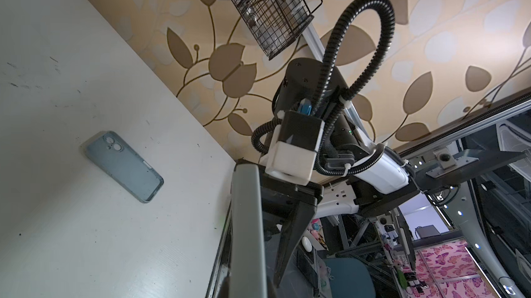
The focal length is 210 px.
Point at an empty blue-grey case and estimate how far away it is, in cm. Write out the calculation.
Position in the image: (124, 167)
Edge pixels: (111, 177), (134, 150)
Apparent size = √((134 − 111)² + (177 − 150)²) = 35 px
Real size ≈ 7.5 cm
Depth = focal length × real size / apparent size = 210 × 7.5 / 35 = 45.0 cm
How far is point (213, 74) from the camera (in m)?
0.663
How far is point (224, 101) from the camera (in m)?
0.709
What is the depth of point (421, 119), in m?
0.640
